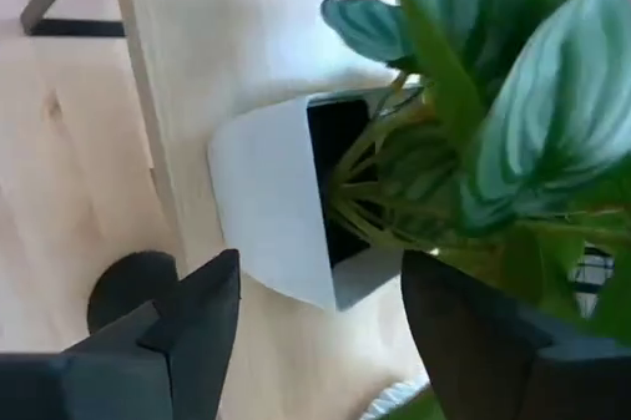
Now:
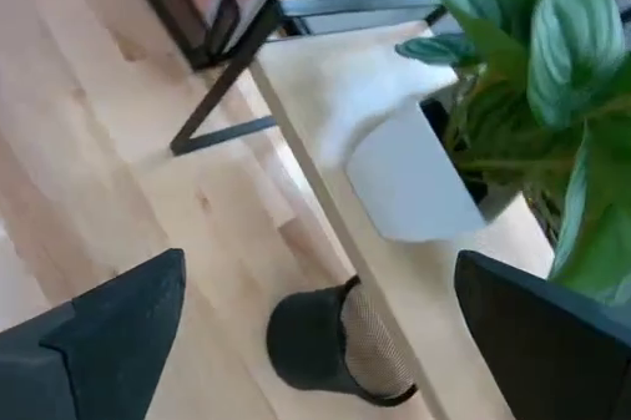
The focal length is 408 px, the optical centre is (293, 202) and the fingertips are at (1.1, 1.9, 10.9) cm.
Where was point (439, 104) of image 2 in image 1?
[363, 103]
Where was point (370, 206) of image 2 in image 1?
[223, 205]
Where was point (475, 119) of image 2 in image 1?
[395, 149]
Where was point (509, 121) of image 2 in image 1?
[438, 168]
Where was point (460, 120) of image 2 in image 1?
[377, 140]
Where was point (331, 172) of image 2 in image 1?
[185, 143]
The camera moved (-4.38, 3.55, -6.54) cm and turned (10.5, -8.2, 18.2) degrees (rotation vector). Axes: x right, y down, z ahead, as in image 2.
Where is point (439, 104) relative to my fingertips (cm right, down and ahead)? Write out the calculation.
Match in image 1: (363, 103)
Lens distortion: small
With the camera's turn undone = (363, 103) rotated by (-10.5, 8.2, -18.2) degrees = (398, 151)
Parallax in y = 151 - 104 = 47 px
Pixels from centre = 151 - 202 = -51 px
Depth = (focal length * move down - pixels from centre * move ahead) / parallax = (408 * 3.55 - (-51) * (-6.54)) / 47 = (1448.4 - 333.54) / 47 = 1114.86 / 47 = 23.7 cm
Right of the camera = (x - centre x) * depth / focal length = (439 - 293) * 23.7 / 408 = 8.5 cm
Down from the camera = (y - centre y) * depth / focal length = (104 - 202) * 23.7 / 408 = -5.7 cm
Offset = (right, down, depth) - fingertips = (8.5, -5.7, 23.7) - (1.1, 1.9, 10.9) = (7.4, -7.6, 12.8) cm
Between the fingers? no
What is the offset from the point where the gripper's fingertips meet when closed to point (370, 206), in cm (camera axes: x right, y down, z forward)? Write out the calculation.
Match in image 1: (223, 205)
Lens distortion: small
With the camera's turn undone = (223, 205) rotated by (-10.5, 8.2, -18.2) degrees = (297, 292)
Parallax in y = 292 - 206 = 86 px
Pixels from centre = 292 - 202 = 90 px
Depth = (focal length * move down - pixels from centre * move ahead) / parallax = (408 * 3.55 - 90 * (-6.54)) / 86 = (1448.4 - (-588.6)) / 86 = 2037 / 86 = 23.7 cm
Right of the camera = (x - centre x) * depth / focal length = (370 - 293) * 23.7 / 408 = 4.5 cm
Down from the camera = (y - centre y) * depth / focal length = (206 - 202) * 23.7 / 408 = 0.2 cm
Offset = (right, down, depth) - fingertips = (4.5, 0.2, 23.7) - (1.1, 1.9, 10.9) = (3.4, -1.7, 12.8) cm
Between the fingers? no
